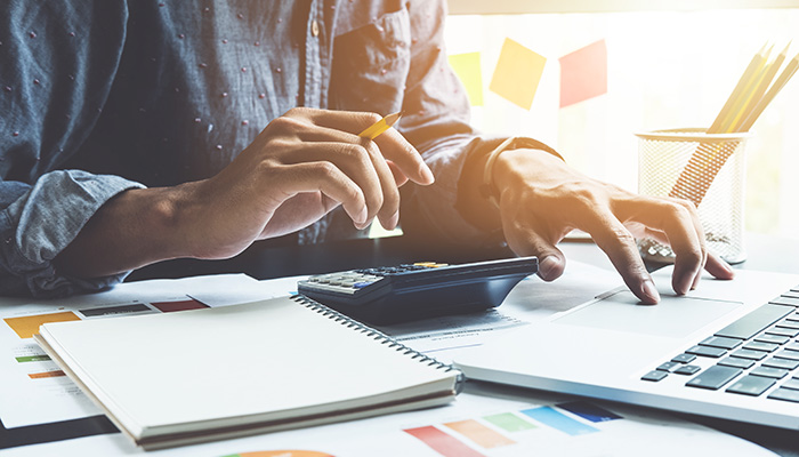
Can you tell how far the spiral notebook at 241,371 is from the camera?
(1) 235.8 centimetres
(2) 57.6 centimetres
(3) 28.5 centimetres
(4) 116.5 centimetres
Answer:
2
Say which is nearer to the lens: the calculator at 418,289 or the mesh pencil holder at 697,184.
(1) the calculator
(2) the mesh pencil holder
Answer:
1
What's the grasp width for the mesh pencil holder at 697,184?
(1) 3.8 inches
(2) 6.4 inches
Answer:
1
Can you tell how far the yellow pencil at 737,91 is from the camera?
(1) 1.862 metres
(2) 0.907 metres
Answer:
2
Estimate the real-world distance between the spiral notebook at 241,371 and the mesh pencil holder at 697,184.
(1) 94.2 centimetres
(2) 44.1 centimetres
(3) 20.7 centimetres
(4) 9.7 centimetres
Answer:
2
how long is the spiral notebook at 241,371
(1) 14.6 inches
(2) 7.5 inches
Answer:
2
